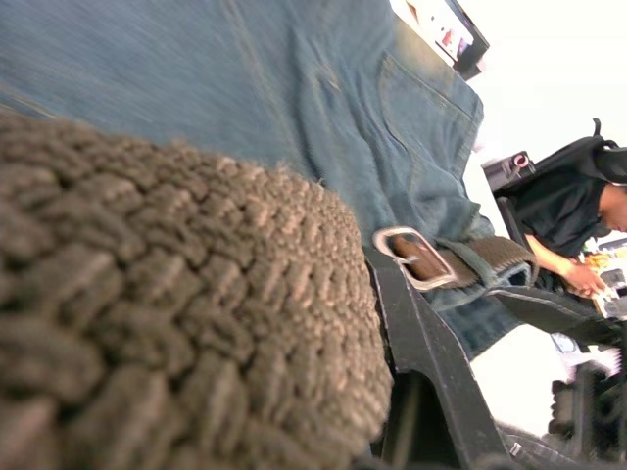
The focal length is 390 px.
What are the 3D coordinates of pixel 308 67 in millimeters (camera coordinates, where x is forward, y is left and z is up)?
(240, 4, 105)

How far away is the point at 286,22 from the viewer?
0.784ft

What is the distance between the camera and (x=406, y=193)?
285 millimetres

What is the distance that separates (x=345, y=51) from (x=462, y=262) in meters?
0.178

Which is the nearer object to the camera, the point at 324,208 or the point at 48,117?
the point at 324,208

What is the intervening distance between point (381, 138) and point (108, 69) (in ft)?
0.640

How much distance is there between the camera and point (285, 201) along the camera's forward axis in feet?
0.201

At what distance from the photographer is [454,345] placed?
0.217 ft

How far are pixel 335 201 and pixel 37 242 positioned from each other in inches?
1.85

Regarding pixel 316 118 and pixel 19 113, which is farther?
pixel 316 118

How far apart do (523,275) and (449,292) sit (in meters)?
0.067

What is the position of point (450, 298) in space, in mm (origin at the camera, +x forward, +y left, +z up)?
(219, -77, -35)

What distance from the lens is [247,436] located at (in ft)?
0.140

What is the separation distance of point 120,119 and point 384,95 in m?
0.243

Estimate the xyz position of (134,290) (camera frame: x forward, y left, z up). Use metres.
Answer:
(0.041, 0.019, -0.006)

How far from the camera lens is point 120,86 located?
0.140 m

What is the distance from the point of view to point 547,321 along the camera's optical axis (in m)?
0.227

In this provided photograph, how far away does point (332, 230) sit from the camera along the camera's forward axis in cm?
6.6

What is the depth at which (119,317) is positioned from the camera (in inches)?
1.54

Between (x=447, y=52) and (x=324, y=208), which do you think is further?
(x=447, y=52)

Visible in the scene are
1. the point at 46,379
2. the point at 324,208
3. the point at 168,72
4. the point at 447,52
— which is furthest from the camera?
the point at 447,52

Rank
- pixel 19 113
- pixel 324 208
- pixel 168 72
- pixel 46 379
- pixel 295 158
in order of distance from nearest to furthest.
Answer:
pixel 46 379 → pixel 324 208 → pixel 19 113 → pixel 168 72 → pixel 295 158
